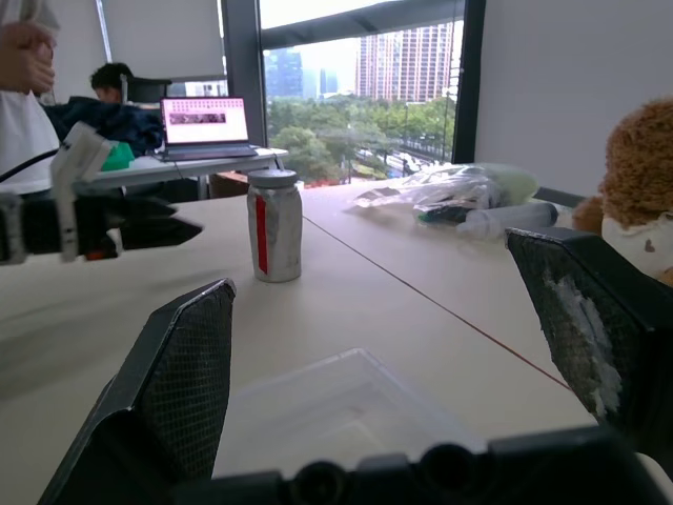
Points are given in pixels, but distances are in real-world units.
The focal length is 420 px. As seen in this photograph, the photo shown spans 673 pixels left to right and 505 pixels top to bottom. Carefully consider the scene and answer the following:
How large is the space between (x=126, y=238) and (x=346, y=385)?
23.6 cm

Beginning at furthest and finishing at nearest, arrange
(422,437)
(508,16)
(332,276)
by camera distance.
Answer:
(508,16) → (332,276) → (422,437)

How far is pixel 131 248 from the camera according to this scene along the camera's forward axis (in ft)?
1.22

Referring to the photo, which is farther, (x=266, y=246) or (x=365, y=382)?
(x=266, y=246)

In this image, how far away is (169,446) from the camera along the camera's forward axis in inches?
2.54

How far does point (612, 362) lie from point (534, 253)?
0.094 ft

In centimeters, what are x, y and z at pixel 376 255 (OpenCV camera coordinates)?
(5.4, 0.4, 48.7)

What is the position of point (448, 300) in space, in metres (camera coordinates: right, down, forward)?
(0.109, 0.046, 0.387)

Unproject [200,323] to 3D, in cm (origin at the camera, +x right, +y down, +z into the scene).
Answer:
(-2.6, 1.4, 8.3)

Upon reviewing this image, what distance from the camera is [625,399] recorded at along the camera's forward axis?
63 millimetres

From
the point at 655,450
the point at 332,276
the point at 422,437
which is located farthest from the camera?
the point at 332,276

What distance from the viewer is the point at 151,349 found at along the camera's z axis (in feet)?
0.23

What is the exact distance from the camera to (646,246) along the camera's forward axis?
0.31 metres

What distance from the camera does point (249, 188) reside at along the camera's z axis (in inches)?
15.67

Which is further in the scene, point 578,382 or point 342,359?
point 342,359

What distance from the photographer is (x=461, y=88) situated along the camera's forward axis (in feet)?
2.73

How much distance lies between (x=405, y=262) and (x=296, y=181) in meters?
0.16

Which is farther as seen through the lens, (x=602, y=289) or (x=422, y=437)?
(x=422, y=437)

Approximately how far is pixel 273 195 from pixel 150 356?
13.03 inches

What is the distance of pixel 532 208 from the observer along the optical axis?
498 mm

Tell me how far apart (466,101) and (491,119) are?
67 millimetres

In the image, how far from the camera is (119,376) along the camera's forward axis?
65mm

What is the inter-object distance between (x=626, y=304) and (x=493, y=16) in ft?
3.02
